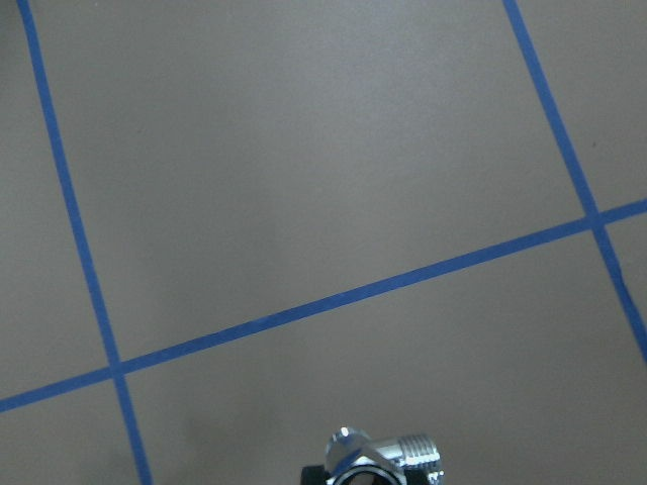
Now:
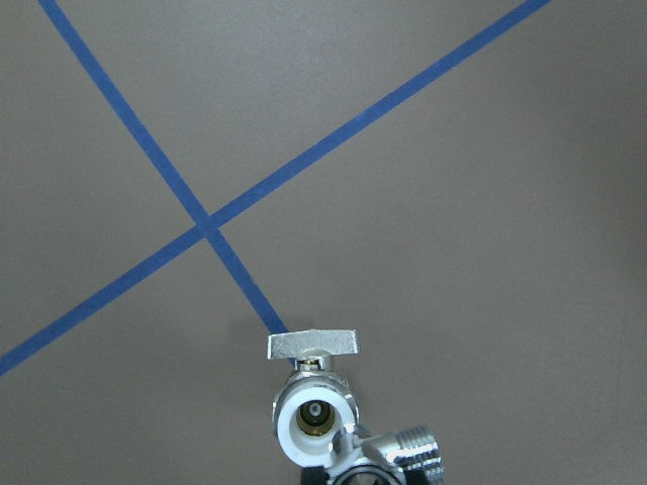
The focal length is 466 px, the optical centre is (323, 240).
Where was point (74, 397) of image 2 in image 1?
out of view
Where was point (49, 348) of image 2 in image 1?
out of view
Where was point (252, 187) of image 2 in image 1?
[159, 352]
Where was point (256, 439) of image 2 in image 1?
out of view
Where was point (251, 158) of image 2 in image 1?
[166, 328]
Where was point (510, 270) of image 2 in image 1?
out of view
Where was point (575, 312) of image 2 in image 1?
out of view
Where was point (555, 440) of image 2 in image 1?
out of view
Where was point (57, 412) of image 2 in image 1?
out of view
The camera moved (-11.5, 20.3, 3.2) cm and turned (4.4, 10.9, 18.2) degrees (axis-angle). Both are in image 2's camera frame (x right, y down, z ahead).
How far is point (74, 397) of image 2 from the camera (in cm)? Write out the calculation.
Same point in image 1: out of view, so can't triangulate
Estimated depth ≈ 29.0 cm
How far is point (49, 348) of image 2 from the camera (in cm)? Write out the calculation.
Same point in image 1: out of view, so can't triangulate
Estimated depth ≈ 29.4 cm
